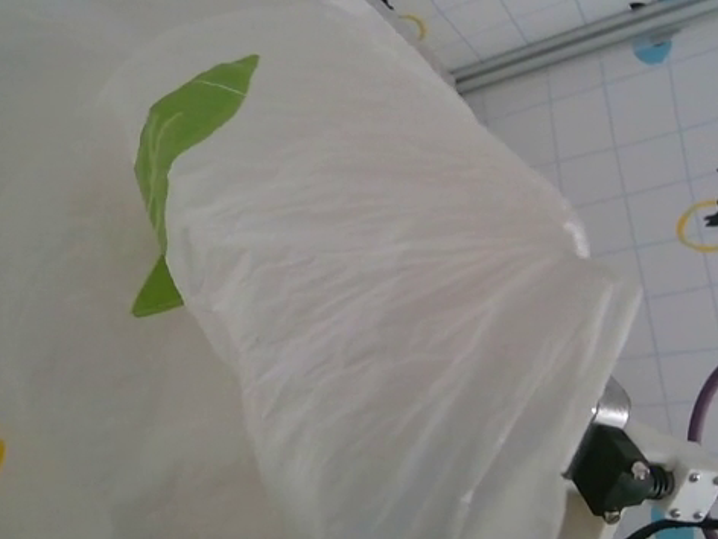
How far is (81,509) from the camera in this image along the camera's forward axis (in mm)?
223

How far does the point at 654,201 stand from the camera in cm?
78.7

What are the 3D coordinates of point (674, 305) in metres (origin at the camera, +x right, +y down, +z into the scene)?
(0.414, 0.047, 0.763)

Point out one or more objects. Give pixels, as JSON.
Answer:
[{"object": "bag", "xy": [353, 305]}]

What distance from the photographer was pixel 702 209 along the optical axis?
29.90 inches

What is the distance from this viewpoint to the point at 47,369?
234mm

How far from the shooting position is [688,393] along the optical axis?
74.6 centimetres

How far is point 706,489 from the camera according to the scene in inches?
7.11

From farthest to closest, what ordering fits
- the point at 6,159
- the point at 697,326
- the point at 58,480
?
the point at 697,326, the point at 6,159, the point at 58,480

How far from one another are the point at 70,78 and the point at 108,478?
174 mm

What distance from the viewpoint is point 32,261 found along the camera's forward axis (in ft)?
0.798

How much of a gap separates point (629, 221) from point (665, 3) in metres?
0.286

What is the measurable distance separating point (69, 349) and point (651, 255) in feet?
2.444

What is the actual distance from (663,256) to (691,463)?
0.674 metres

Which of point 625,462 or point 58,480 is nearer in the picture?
point 625,462

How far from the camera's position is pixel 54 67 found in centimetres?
27.1

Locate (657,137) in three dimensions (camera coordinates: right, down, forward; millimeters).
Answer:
(404, -177, 793)

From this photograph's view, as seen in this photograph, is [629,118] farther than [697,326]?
Yes
